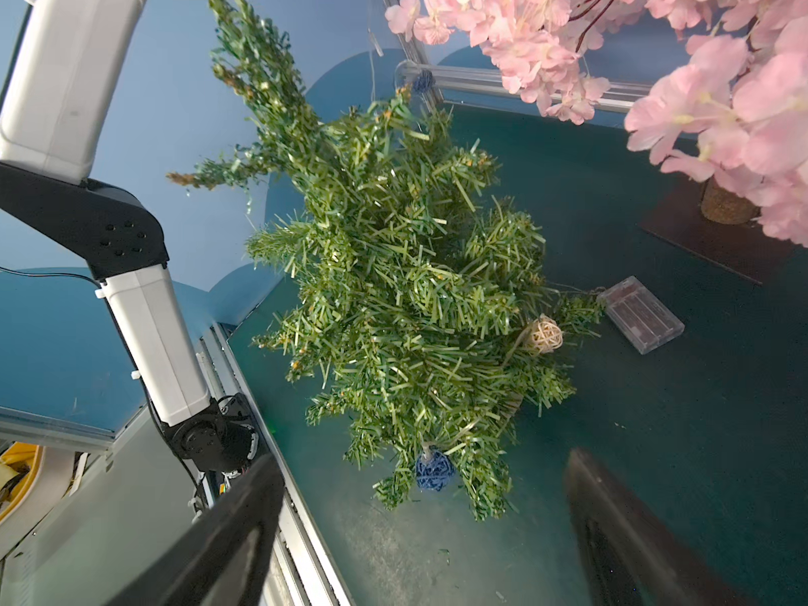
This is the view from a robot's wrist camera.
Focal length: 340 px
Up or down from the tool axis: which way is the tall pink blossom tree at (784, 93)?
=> Up.
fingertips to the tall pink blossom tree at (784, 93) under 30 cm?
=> Yes.
